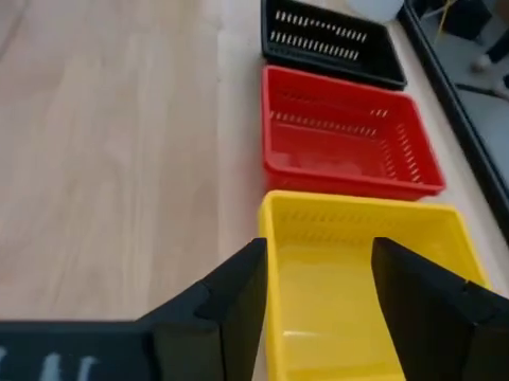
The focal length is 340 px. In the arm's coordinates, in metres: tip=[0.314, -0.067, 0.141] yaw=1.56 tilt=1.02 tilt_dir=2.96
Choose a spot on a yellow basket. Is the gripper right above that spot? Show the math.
Yellow basket: at (329, 340)
Going straight down, the gripper lands at: (239, 349)
Gap right in the picture ~ 0.062 m
Gap up in the picture ~ 0.010 m
Picture right, in the arm's axes = (cos(yaw), sin(yaw)) = (cos(1.56), sin(1.56)) = (0.011, 1.000)
Picture up, in the arm's axes = (-sin(yaw), cos(yaw)) = (-1.000, 0.011)
Move = gap right * picture right + gap up * picture up = 0.062 * (0.011, 1.000) + 0.010 * (-1.000, 0.011) = (-0.009, 0.062) m
New position = tip + move = (0.314, -0.067) + (-0.009, 0.062) = (0.305, -0.005) m
Distance to move = sqrt((-0.009)**2 + 0.062**2) = 0.063 m
Lined up (within 0.02 m)? 0.063 >= 0.02, so no
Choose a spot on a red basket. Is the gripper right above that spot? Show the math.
Red basket: at (345, 144)
Going straight down, the gripper lands at: (239, 349)
Gap right in the picture ~ 0.089 m
Gap up in the picture ~ 0.199 m
Picture right, in the arm's axes = (cos(yaw), sin(yaw)) = (cos(1.56), sin(1.56)) = (0.011, 1.000)
Picture up, in the arm's axes = (-sin(yaw), cos(yaw)) = (-1.000, 0.011)
Move = gap right * picture right + gap up * picture up = 0.089 * (0.011, 1.000) + 0.199 * (-1.000, 0.011) = (-0.198, 0.091) m
New position = tip + move = (0.314, -0.067) + (-0.198, 0.091) = (0.116, 0.024) m
Distance to move = sqrt((-0.198)**2 + 0.091**2) = 0.218 m
Lined up (within 0.02 m)? 0.218 >= 0.02, so no
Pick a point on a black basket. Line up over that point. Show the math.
Black basket: at (319, 41)
Going straight down, the gripper lands at: (239, 349)
Gap right in the picture ~ 0.061 m
Gap up in the picture ~ 0.343 m
Picture right, in the arm's axes = (cos(yaw), sin(yaw)) = (cos(1.56), sin(1.56)) = (0.011, 1.000)
Picture up, in the arm's axes = (-sin(yaw), cos(yaw)) = (-1.000, 0.011)
Move = gap right * picture right + gap up * picture up = 0.061 * (0.011, 1.000) + 0.343 * (-1.000, 0.011) = (-0.342, 0.065) m
New position = tip + move = (0.314, -0.067) + (-0.342, 0.065) = (-0.028, -0.002) m
Distance to move = sqrt((-0.342)**2 + 0.065**2) = 0.348 m
Lined up to begin with (within 0.02 m)? 0.348 >= 0.02, so no
